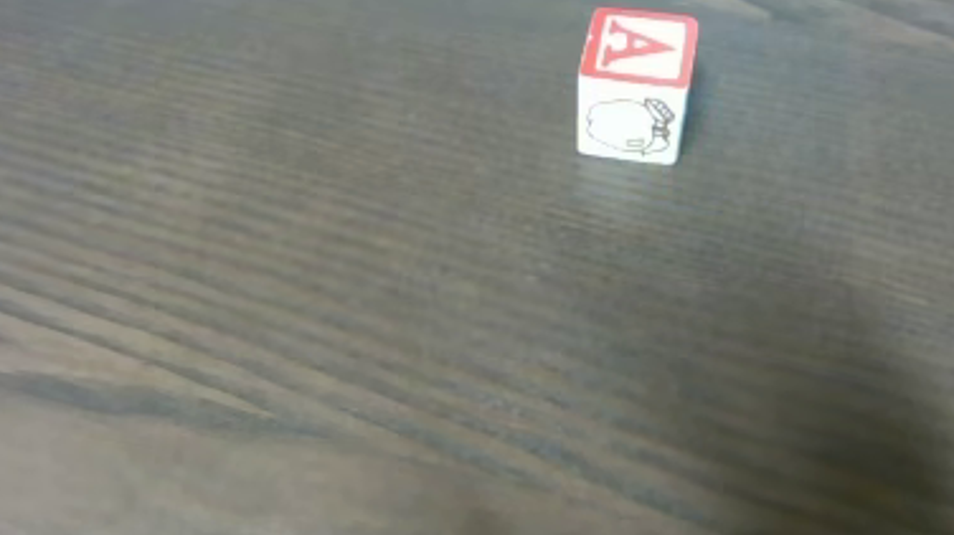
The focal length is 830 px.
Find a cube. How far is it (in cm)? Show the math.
Location: (638, 69)
Edge pixels: (624, 157), (645, 11)
Size in the image = sqrt((645 - 624)^2 + (157 - 11)^2) = 148 px
Real size: about 4.1 cm
Depth = focal length * real size / size in the image = 830 * 4.1 / 148 = 23.0 cm
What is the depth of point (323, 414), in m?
0.206
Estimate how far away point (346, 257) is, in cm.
23.0
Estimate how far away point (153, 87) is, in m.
0.264
